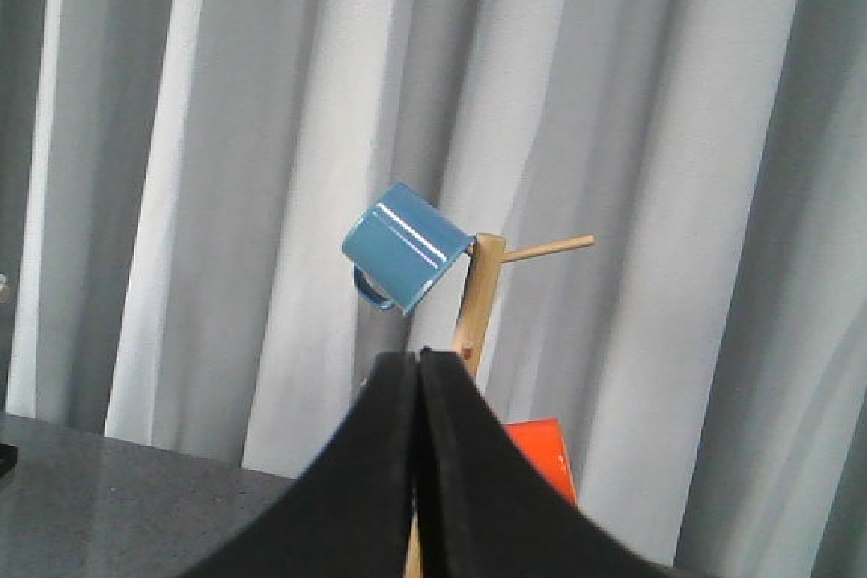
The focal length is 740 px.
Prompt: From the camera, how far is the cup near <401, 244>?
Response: About 48.9 centimetres

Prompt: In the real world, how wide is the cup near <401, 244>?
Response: About 6.8 centimetres

